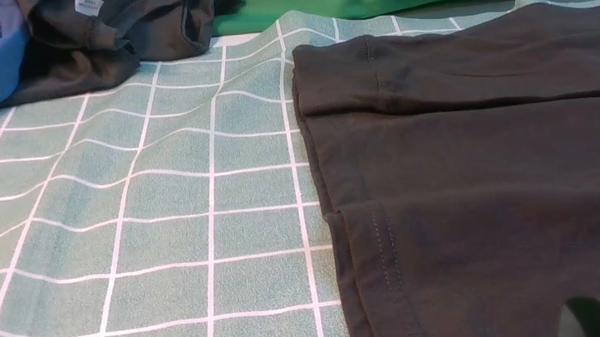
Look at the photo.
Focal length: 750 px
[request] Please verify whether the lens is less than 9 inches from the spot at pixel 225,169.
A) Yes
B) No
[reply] B
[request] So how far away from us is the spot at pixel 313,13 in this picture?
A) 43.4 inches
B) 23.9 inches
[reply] B
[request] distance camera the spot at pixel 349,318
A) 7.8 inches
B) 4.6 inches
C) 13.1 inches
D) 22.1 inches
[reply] C
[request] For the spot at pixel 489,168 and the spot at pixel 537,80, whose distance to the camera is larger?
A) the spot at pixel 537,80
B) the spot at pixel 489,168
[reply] A
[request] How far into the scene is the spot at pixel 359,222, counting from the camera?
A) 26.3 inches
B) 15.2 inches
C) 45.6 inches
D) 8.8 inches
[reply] B
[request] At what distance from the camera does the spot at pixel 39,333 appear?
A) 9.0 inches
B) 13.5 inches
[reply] B
